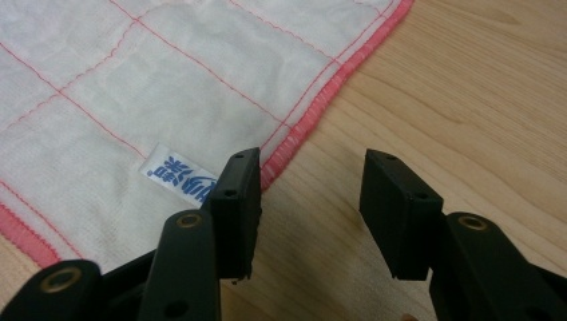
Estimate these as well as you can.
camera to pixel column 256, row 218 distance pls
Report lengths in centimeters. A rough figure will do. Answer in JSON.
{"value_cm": 9}
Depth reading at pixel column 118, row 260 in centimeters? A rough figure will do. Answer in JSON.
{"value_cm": 10}
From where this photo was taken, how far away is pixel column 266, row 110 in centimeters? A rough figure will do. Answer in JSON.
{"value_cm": 13}
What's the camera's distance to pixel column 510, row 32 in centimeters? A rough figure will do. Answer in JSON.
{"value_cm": 17}
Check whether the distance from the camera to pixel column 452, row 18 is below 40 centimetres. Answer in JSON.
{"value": true}
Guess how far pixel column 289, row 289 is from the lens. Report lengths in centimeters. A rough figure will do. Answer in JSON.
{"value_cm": 10}
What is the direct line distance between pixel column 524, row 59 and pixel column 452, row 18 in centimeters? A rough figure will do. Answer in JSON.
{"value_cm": 4}
